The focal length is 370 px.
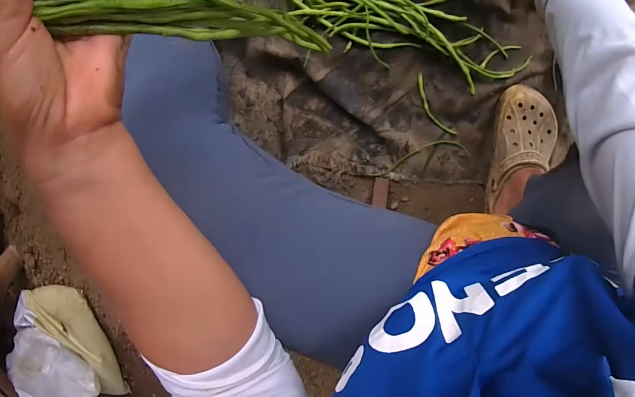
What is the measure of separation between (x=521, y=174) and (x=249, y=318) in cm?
45.0

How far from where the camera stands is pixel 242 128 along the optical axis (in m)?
0.626

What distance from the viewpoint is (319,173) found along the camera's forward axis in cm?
63.8

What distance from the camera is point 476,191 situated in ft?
2.054

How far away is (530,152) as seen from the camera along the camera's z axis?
1.608 ft

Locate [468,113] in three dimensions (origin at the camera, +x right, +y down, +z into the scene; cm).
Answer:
(24.0, -14.0, 55.6)

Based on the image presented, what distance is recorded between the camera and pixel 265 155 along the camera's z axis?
0.319 meters

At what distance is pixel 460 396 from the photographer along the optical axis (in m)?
0.171

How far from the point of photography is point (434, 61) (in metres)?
0.533

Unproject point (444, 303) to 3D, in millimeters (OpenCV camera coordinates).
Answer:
(89, 77, 250)

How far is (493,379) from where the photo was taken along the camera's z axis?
171 millimetres

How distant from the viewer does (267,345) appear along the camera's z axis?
0.910 ft

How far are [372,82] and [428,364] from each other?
457 mm

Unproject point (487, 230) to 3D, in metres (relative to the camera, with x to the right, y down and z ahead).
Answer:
(0.174, 0.034, 0.354)
